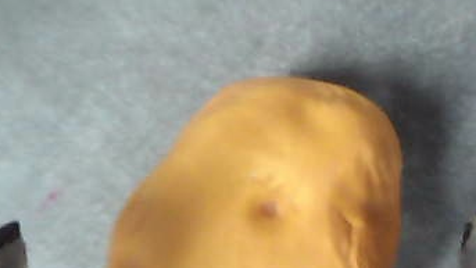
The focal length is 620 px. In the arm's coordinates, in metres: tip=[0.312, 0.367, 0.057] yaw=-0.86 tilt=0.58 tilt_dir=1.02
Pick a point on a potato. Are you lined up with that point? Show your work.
Potato: at (256, 253)
Spot straight below the gripper: (245, 239)
Gap right in the picture ≈ 0.003 m
Gap up in the picture ≈ -0.003 m
Picture right, in the arm's axes = (cos(yaw), sin(yaw)) = (cos(-0.86), sin(-0.86)) = (0.652, -0.758)
Picture up, in the arm's axes = (-sin(yaw), cos(yaw)) = (0.758, 0.652)
Move = gap right × picture right + gap up × picture up = 0.003 × (0.652, -0.758) + (-0.003) × (0.758, 0.652) = (0.000, -0.004) m
New position = tip + move = (0.312, 0.367) + (0.000, -0.004) = (0.312, 0.363) m
Distance to move = √(0.000² + (-0.004)²) = 0.004 m
Lined up (within 0.02 m)? 0.004 < 0.02, so yes
